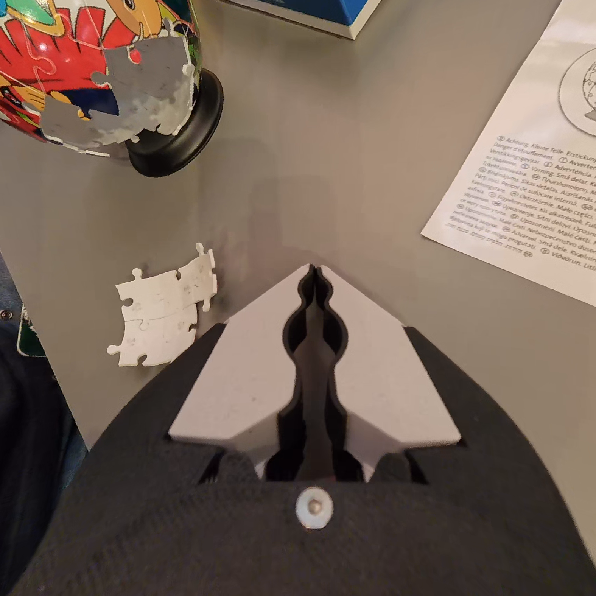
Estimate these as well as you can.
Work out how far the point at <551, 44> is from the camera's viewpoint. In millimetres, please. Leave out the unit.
133

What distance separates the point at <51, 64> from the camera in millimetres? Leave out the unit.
137

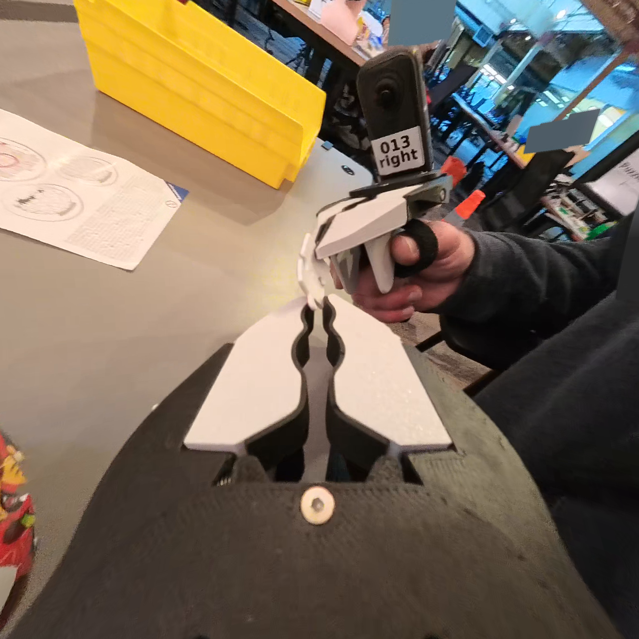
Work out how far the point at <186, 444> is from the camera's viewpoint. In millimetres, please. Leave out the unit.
63

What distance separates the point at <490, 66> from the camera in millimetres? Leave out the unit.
4866

